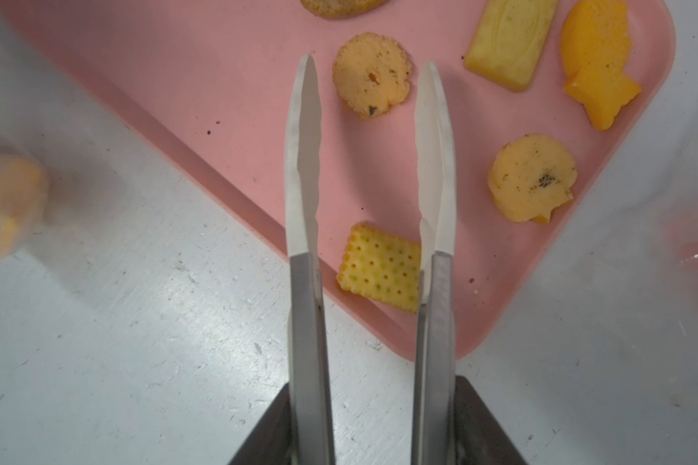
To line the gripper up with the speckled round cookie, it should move 0 in to the right and 3 in up.
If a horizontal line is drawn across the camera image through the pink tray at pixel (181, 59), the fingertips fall below it.
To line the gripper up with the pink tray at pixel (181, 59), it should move 4 in to the left and 3 in up.
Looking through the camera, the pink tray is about 7 in away.
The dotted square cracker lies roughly 3 in from the fingertips.
